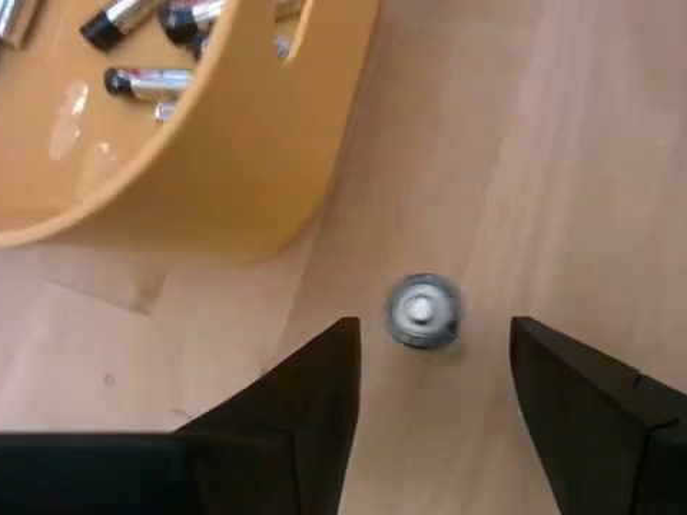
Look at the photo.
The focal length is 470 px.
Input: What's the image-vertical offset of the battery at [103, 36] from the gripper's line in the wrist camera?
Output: up: 7.6 cm
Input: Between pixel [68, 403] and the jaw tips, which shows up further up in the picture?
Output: the jaw tips
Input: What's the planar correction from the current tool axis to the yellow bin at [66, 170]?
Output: left: 12.6 cm; up: 3.0 cm
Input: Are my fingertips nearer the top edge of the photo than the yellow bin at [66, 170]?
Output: no
